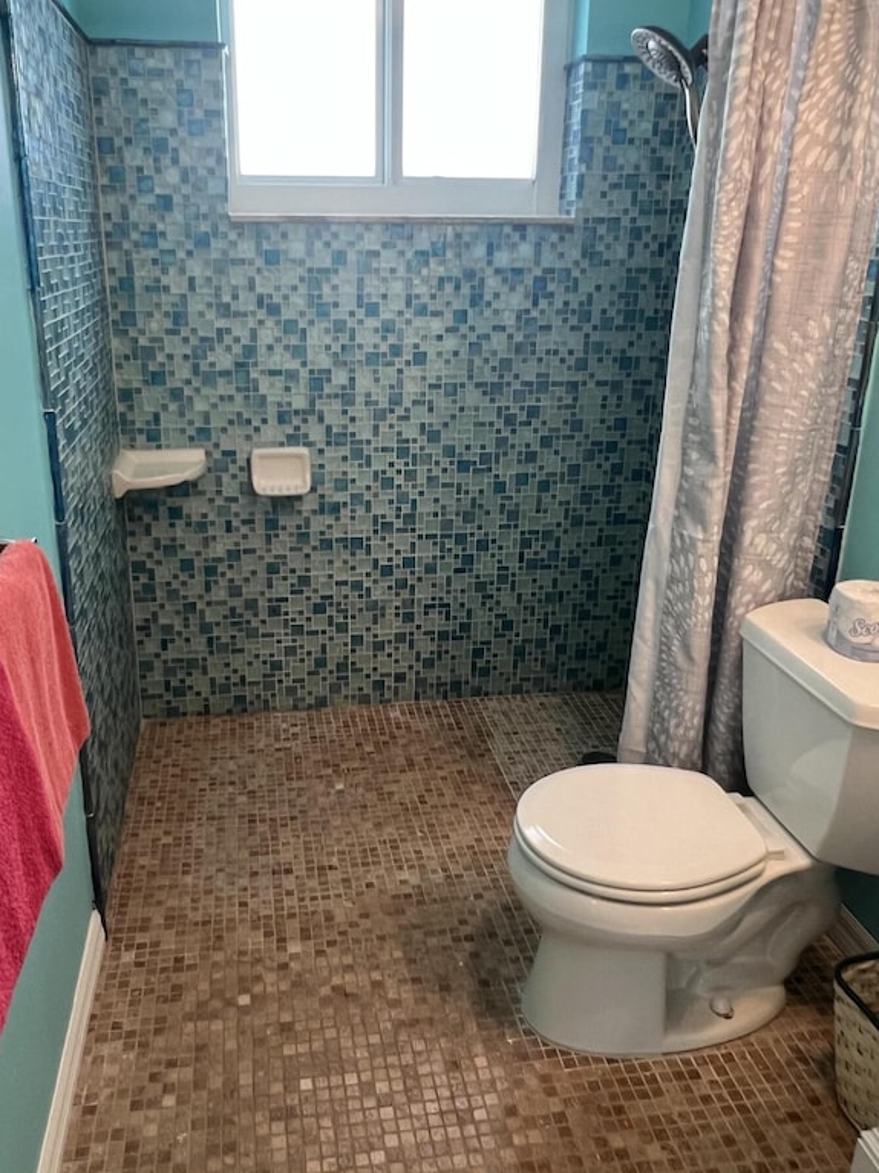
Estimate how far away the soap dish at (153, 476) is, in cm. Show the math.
Edges: (111, 472), (205, 471)
Physical span ≈ 25.1 cm
Span in the image = √((205 − 111)² + (472 − 471)²) = 94 px
Focal length ≈ 990 px
Distance from the camera = focal length × physical span / span in the image = 990 × 25.1 / 94 = 264.4 cm
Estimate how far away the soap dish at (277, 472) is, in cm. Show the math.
Edges: (249, 471), (312, 471)
Physical span ≈ 17.2 cm
Span in the image = 312 − 249 = 63 px
Distance from the camera = focal length × physical span / span in the image = 990 × 17.2 / 63 = 270.3 cm
